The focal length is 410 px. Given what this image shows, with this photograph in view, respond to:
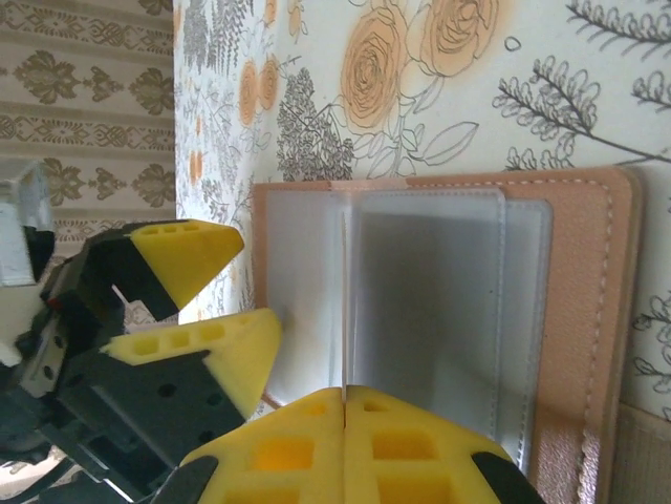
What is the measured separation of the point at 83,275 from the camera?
0.204m

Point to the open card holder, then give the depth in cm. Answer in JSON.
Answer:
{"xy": [571, 316], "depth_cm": 7.6}

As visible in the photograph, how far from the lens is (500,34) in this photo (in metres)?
0.092

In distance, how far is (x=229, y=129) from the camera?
0.307 metres

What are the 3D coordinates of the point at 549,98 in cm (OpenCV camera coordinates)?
(4.3, -3.1, 8.2)

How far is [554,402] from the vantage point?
0.080 m

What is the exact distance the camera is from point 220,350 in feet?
0.483

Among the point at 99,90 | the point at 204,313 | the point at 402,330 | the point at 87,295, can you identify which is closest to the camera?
the point at 402,330

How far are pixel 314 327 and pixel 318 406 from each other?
90mm

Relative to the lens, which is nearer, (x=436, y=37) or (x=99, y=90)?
(x=436, y=37)

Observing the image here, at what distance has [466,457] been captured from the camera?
0.201ft

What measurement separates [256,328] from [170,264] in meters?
0.112

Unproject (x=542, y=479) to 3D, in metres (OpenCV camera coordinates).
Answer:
(0.042, 0.047, 0.083)

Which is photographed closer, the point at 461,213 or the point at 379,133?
the point at 461,213

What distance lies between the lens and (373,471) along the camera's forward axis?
0.191 feet

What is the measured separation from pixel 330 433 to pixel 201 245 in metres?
0.202

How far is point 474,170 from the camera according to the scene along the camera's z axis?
101mm

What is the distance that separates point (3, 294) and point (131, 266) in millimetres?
75
